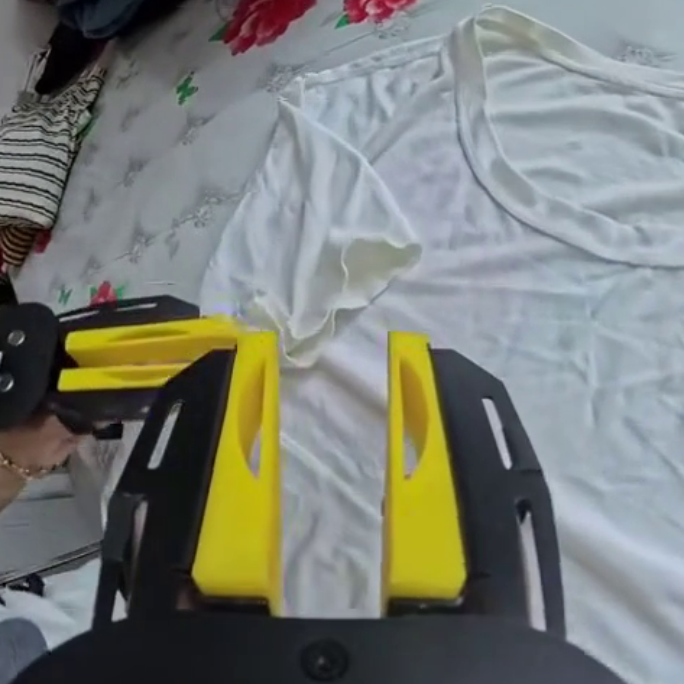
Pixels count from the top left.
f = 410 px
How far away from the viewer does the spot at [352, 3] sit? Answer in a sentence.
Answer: The spot at [352, 3] appears at a camera distance of 26 cm.
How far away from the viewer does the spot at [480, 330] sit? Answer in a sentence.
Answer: The spot at [480, 330] appears at a camera distance of 18 cm.
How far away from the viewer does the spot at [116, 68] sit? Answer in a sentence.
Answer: The spot at [116, 68] appears at a camera distance of 49 cm.
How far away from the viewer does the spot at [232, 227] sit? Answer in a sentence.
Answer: The spot at [232, 227] appears at a camera distance of 27 cm.
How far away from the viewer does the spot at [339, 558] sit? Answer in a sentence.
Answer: The spot at [339, 558] appears at a camera distance of 20 cm.
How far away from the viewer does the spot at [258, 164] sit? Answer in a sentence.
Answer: The spot at [258, 164] appears at a camera distance of 28 cm.
